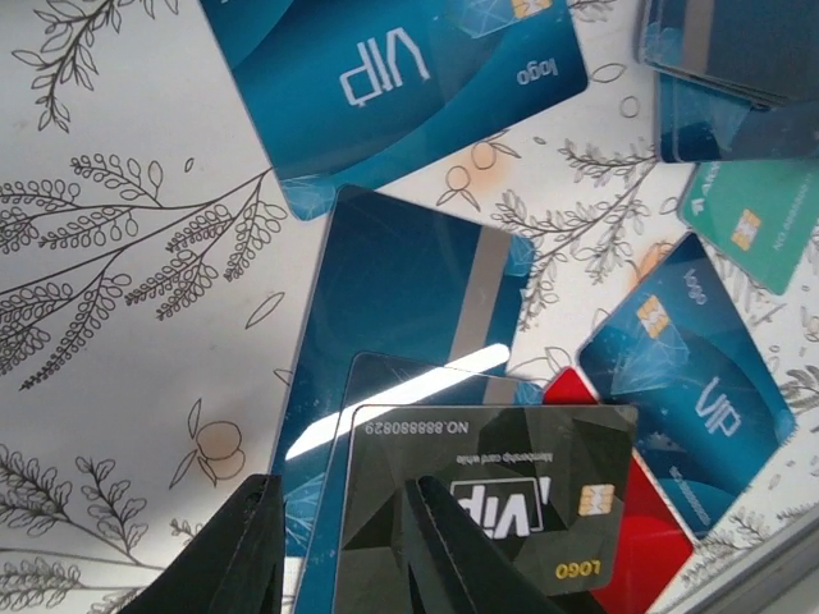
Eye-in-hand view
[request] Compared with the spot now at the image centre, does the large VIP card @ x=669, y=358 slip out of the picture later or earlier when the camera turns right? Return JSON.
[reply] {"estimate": "later"}
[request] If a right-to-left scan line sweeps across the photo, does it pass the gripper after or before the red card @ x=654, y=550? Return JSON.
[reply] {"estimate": "after"}
